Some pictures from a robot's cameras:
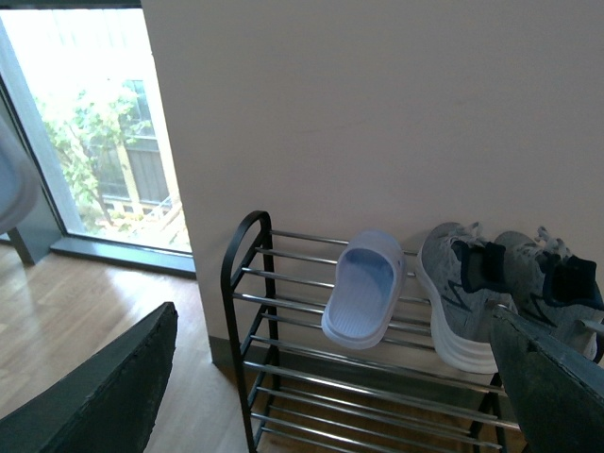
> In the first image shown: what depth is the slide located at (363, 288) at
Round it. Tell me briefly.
Depth: 54 cm.
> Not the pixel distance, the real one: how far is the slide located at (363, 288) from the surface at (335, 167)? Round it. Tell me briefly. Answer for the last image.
It comes to 22 cm.
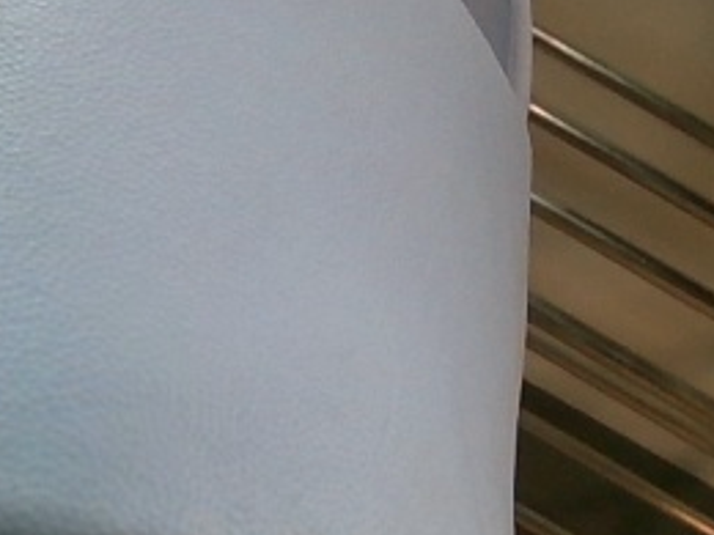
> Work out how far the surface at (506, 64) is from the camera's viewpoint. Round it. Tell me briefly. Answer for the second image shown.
Depth: 14 cm.
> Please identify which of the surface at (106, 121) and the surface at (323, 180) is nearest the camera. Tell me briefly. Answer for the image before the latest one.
The surface at (323, 180), it seems.
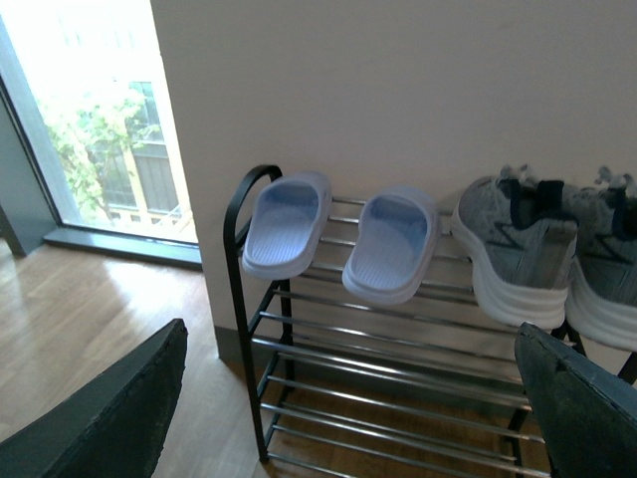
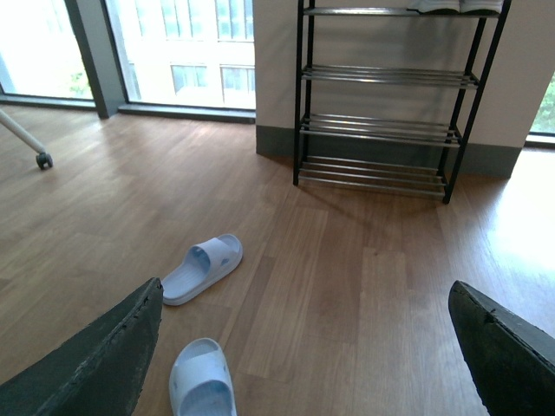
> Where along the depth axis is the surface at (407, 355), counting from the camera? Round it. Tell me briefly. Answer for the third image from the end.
Close to 8 cm.
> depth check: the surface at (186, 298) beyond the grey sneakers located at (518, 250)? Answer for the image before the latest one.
yes
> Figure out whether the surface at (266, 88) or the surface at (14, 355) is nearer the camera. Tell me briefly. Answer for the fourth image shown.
It's the surface at (14, 355).
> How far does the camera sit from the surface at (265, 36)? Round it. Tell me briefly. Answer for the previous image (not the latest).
It's 56 cm away.
